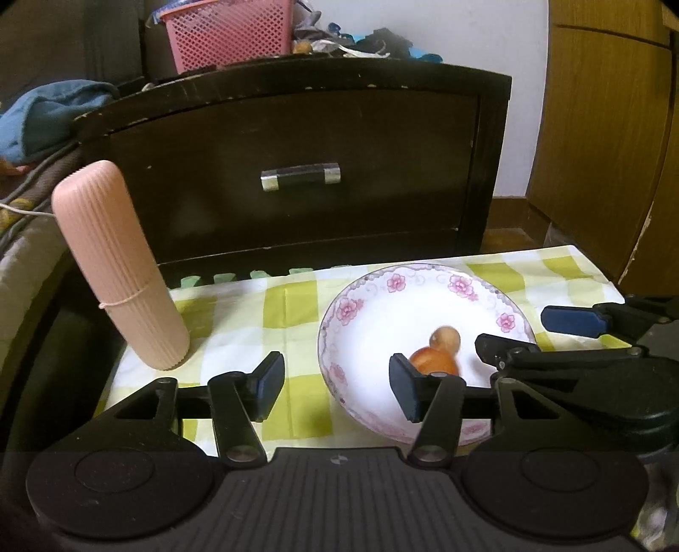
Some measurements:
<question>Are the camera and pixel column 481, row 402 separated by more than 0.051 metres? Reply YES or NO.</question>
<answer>YES</answer>
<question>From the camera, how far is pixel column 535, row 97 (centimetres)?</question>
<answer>68.0</answer>
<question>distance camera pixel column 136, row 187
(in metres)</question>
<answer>0.322</answer>
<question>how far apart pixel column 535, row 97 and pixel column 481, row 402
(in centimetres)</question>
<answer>99.8</answer>
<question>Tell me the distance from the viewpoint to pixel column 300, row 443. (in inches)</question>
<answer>8.5</answer>
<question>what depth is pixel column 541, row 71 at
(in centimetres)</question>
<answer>62.2</answer>
